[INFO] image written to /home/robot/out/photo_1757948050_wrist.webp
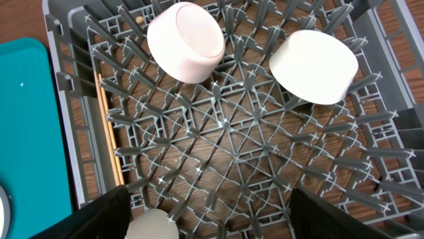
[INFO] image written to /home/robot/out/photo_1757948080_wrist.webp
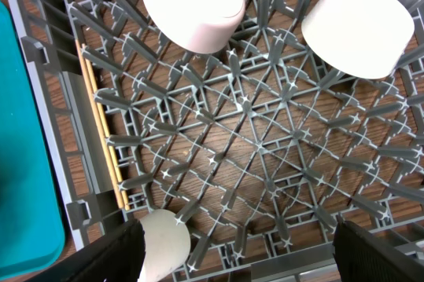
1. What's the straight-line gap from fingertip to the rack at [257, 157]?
26.4 centimetres
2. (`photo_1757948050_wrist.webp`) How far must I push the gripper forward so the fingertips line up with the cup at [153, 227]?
12.8 centimetres
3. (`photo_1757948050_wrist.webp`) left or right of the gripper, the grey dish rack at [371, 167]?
right
